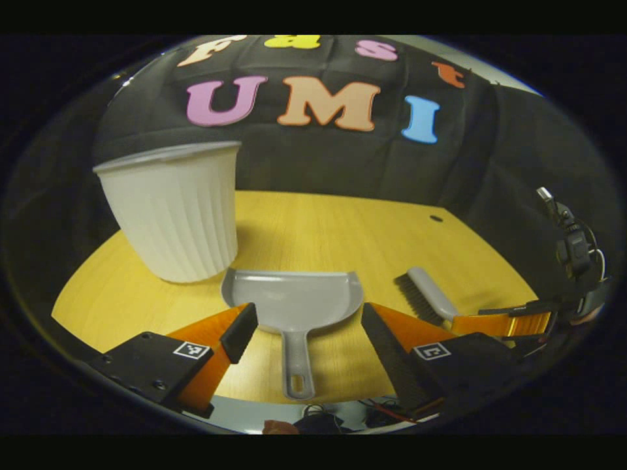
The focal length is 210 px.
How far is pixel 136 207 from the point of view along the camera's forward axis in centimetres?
16.9

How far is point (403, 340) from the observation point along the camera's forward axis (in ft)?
0.27

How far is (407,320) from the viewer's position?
10.2 centimetres

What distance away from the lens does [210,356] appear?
0.218ft

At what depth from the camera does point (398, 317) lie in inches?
4.17

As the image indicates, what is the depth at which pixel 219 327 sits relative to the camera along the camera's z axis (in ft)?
0.32

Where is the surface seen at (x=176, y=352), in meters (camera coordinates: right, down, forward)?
(-0.058, 0.056, 0.058)

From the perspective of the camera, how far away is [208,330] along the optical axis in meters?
0.09

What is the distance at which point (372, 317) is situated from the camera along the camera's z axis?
0.391 feet

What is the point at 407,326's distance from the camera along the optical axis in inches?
3.73
